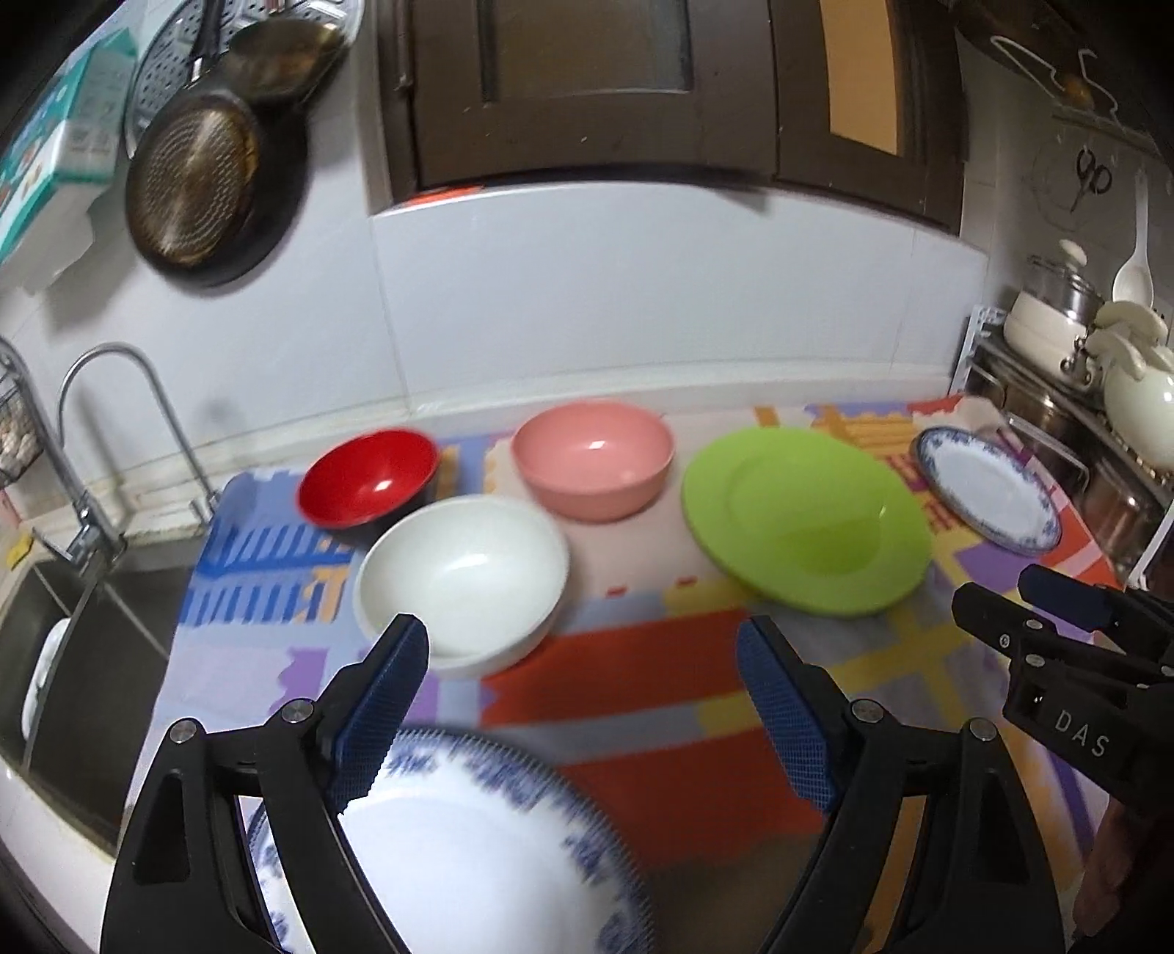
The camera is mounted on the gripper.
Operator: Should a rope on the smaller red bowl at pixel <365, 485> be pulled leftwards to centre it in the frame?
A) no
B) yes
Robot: A
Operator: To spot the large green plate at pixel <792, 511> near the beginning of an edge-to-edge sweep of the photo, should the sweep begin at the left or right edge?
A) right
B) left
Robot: A
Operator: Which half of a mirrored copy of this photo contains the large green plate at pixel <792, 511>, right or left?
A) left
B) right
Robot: A
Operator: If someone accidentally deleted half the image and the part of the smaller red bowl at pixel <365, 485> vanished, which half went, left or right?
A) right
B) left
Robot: B
